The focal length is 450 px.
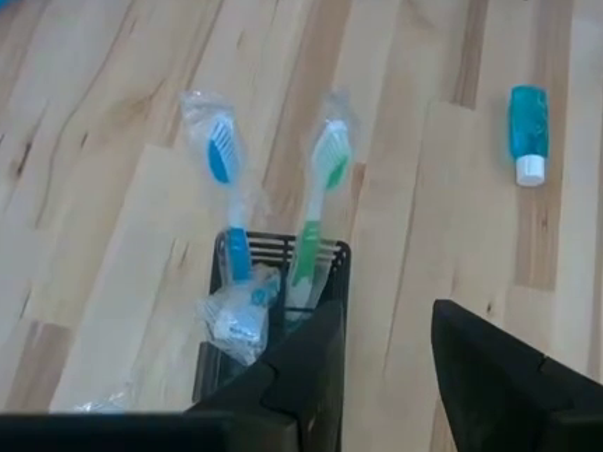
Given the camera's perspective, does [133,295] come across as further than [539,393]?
Yes

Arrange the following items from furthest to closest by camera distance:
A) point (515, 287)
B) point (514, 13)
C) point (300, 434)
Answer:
point (514, 13) → point (515, 287) → point (300, 434)

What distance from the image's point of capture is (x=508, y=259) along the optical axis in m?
0.36

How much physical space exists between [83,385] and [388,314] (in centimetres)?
22.0

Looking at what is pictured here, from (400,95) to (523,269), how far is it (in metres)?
0.19

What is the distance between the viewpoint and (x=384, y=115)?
395 millimetres

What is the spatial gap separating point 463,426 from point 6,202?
37.1cm

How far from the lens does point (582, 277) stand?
14.21 inches

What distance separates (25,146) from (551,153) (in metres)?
0.44

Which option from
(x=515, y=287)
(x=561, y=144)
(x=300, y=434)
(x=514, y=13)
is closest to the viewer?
(x=300, y=434)

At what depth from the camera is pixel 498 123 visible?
40.0cm

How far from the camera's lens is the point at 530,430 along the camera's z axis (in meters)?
0.06

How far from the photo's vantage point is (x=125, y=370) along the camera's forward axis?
325 millimetres

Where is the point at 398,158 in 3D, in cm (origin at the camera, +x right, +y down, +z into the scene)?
(8.3, -5.7, 38.4)

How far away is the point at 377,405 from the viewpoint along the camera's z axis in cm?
32.4

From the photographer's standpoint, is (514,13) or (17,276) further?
(514,13)

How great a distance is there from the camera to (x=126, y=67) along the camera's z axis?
393mm

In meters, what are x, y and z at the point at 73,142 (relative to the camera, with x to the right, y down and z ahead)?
(-0.175, -0.065, 0.372)

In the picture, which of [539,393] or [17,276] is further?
[17,276]

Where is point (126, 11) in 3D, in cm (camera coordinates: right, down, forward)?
(-14.8, -18.3, 40.9)

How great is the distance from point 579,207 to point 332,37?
0.890ft

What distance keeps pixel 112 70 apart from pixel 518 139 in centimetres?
34.6

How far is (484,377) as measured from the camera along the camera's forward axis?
0.07 m
